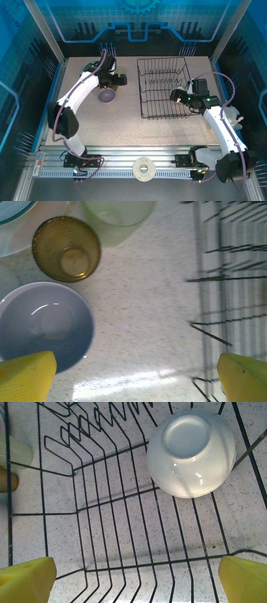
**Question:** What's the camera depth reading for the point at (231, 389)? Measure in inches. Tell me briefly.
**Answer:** Depth: 3.2 inches.

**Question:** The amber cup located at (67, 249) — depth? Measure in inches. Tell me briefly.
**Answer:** Close to 9.5 inches.

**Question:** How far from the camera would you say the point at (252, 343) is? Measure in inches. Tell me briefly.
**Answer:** Roughly 13.8 inches from the viewpoint.

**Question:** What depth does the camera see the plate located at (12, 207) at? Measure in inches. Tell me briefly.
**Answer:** Maybe 7.8 inches.

